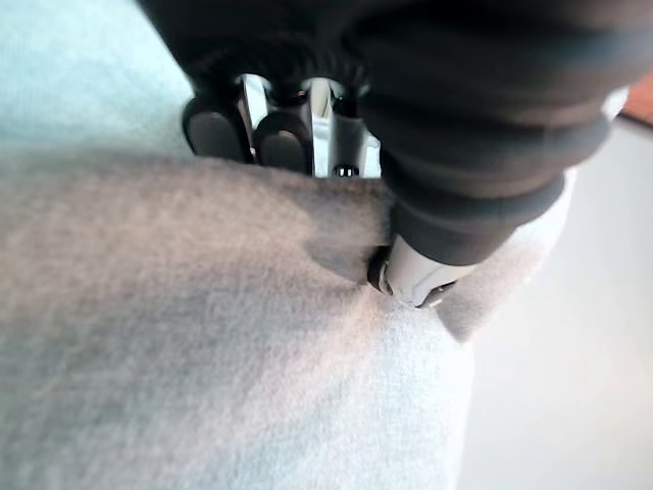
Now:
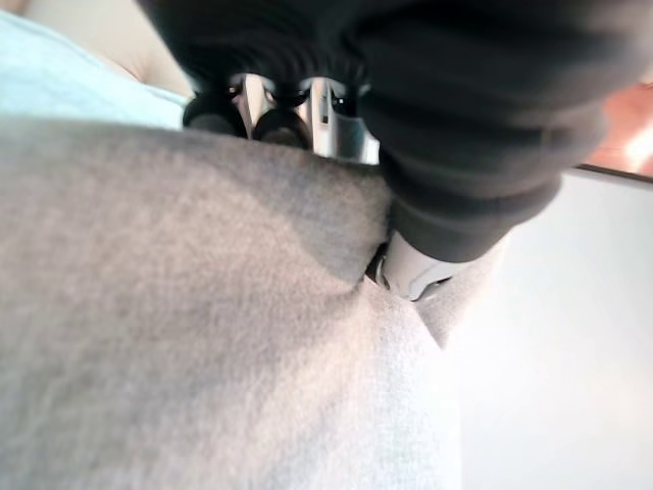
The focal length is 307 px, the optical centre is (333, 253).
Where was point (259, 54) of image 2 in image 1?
on the gripper
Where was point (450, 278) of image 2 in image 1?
on the gripper
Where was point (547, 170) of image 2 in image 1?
on the gripper
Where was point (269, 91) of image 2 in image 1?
on the gripper
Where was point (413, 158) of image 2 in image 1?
on the gripper
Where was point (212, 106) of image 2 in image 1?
on the gripper
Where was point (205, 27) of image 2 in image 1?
on the gripper
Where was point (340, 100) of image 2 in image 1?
on the gripper
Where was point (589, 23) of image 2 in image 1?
on the gripper
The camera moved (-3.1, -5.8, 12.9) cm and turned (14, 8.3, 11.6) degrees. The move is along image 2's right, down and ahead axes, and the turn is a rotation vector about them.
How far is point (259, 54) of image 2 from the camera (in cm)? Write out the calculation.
Match in image 1: it moves with the camera, so can't triangulate
Depth ≈ 7.2 cm
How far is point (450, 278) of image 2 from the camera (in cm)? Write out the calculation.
Match in image 1: it moves with the camera, so can't triangulate
Depth ≈ 8.5 cm
